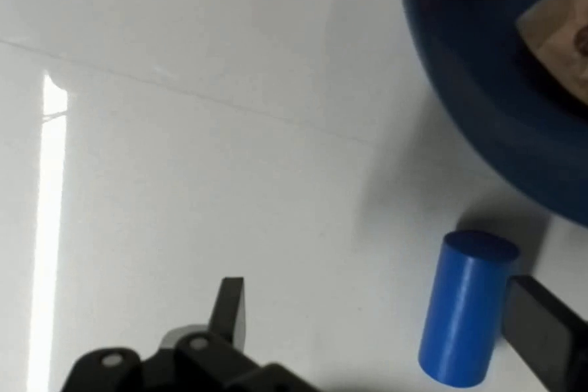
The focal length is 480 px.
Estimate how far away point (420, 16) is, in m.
0.118
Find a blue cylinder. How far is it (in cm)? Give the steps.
Pixel: (478, 255)
Edges: (446, 384), (484, 232)
Size in the image = sqrt((484 - 446)^2 + (384 - 232)^2) = 157 px
Actual size ≈ 6.5 cm
Depth = focal length * actual size / size in the image = 480 * 6.5 / 157 = 19.9 cm
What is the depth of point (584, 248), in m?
0.207
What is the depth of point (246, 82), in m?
0.193
